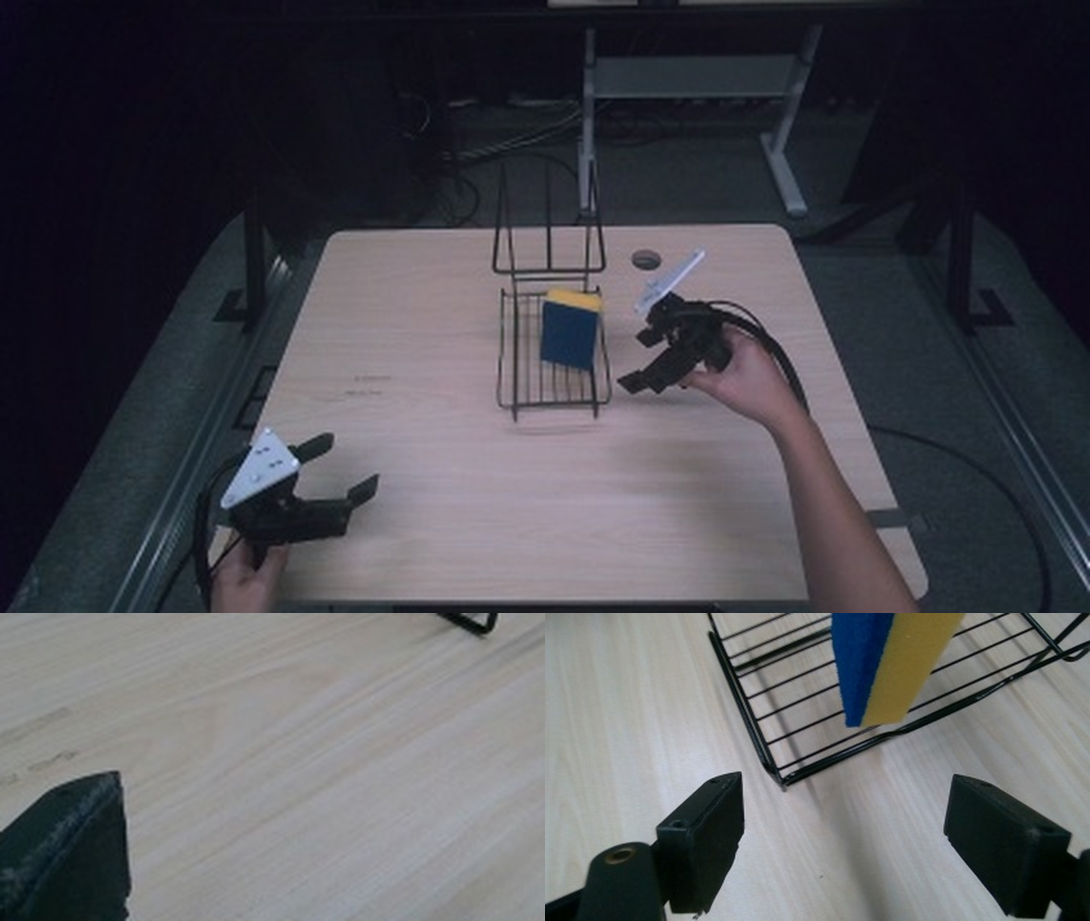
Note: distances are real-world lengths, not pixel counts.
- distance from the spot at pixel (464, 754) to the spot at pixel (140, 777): 12.6 cm
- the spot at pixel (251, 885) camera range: 18.6 cm
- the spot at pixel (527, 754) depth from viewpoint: 22.1 cm
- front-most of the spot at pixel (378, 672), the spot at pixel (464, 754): the spot at pixel (464, 754)
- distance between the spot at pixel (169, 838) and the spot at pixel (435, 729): 11.5 cm
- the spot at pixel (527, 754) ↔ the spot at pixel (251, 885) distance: 12.1 cm
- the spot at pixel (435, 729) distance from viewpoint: 23.3 cm
